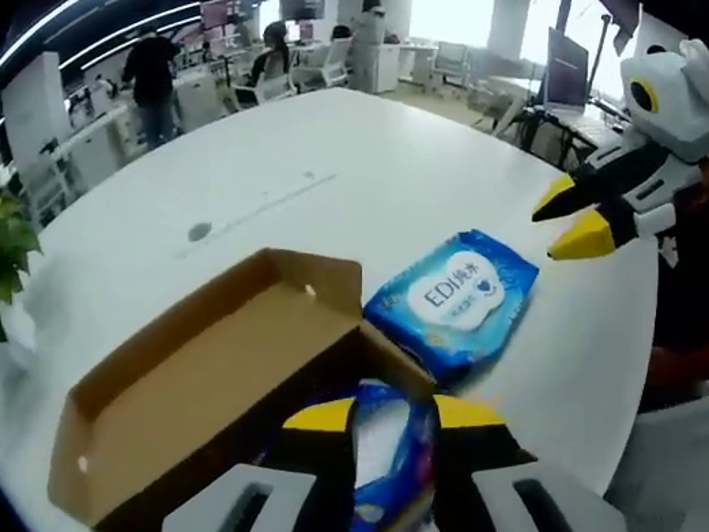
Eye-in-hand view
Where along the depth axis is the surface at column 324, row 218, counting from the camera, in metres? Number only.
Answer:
0.40
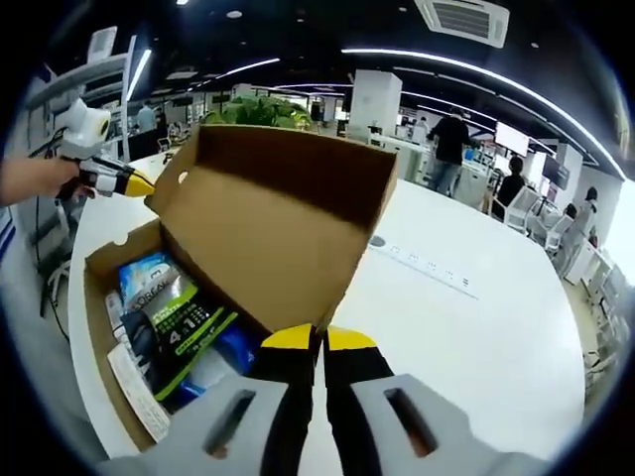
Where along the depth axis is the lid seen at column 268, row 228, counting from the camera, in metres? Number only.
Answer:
0.19
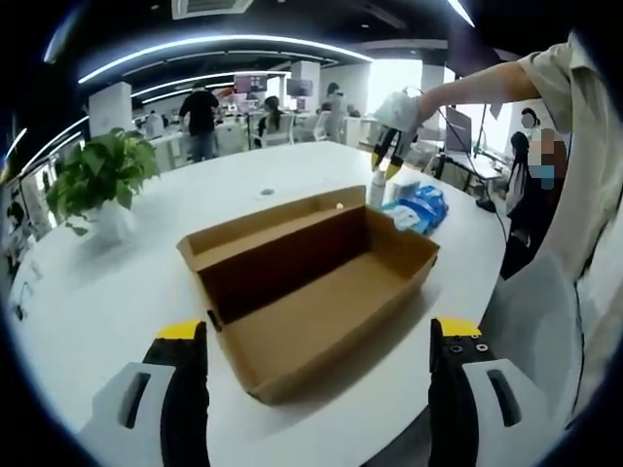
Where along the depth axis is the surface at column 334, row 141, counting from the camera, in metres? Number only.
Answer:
3.54
